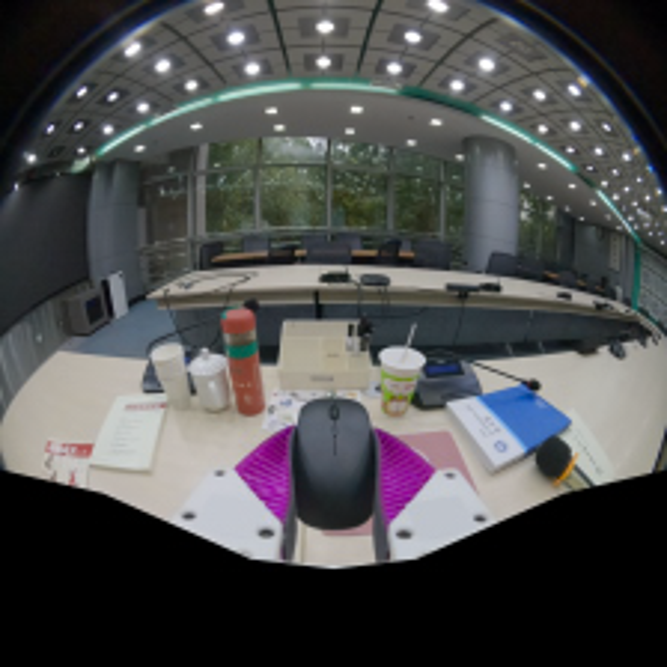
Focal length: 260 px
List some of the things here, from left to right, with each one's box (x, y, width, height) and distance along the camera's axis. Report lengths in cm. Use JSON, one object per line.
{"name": "white cup", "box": [149, 342, 42, 66], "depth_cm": 46.4}
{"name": "white ceramic lidded mug", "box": [188, 348, 41, 63], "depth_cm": 48.1}
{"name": "red thermos bottle", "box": [223, 310, 42, 107], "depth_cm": 45.7}
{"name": "white paper booklet", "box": [262, 390, 98, 42], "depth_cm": 55.7}
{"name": "beige desk organizer box", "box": [277, 322, 95, 68], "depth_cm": 64.2}
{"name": "pink folder", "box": [322, 432, 154, 104], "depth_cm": 43.6}
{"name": "white green paper cup", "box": [378, 345, 48, 72], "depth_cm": 46.7}
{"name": "blue white book", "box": [447, 384, 125, 89], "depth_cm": 43.3}

